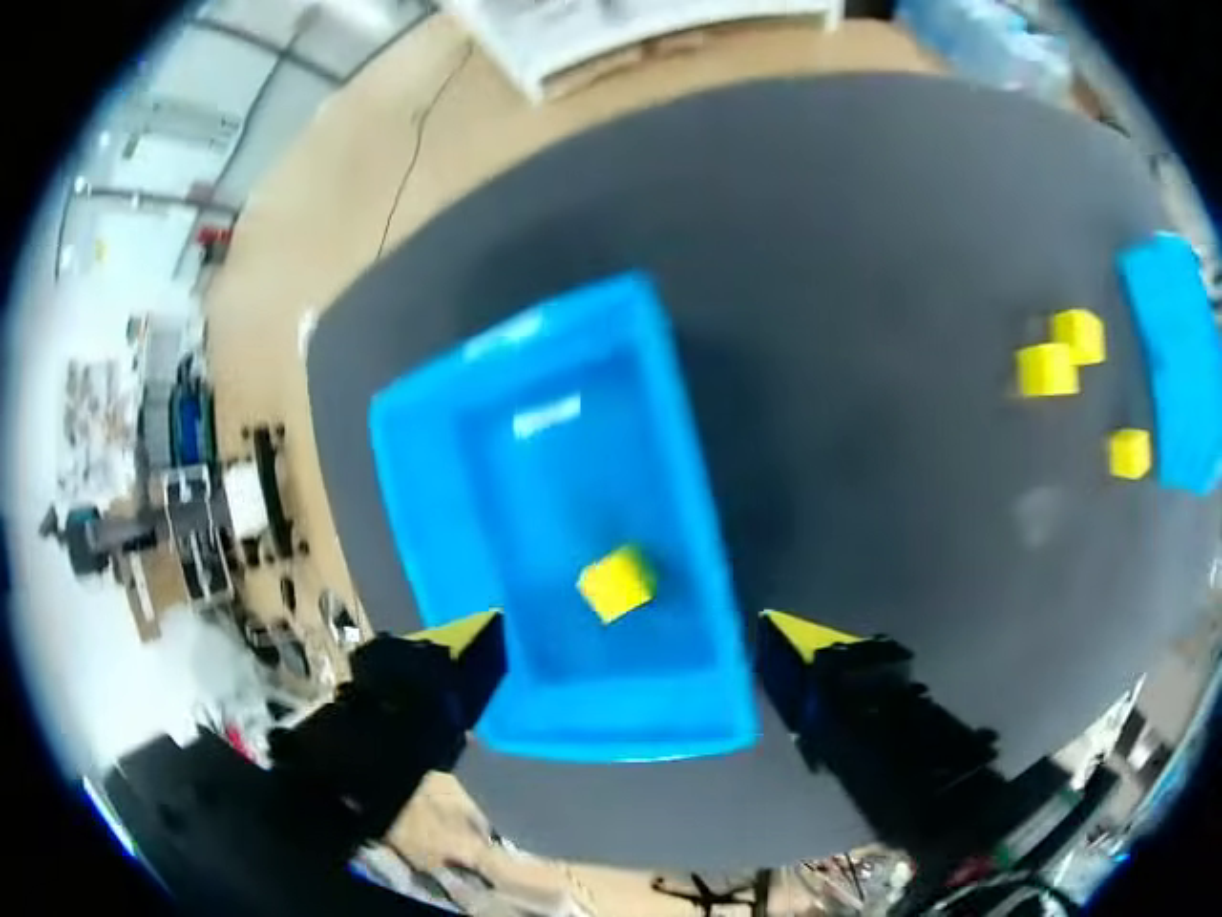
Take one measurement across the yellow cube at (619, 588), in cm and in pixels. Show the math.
Actual size ≈ 3.3 cm
Opposite edges: (602, 557), (632, 611)
Size in pixels = √((632 − 602)² + (611 − 557)²) = 62 px
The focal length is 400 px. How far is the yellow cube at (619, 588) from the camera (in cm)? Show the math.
Distance = focal length × actual size ÷ size in pixels = 400 × 3.3 ÷ 62 = 21.3 cm
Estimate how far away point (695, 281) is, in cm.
21.0
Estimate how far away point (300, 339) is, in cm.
128.6
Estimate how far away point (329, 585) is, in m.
1.48
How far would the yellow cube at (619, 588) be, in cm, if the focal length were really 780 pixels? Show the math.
Distance = focal length × actual size ÷ size in pixels = 780 × 3.3 ÷ 62 = 41.5 cm
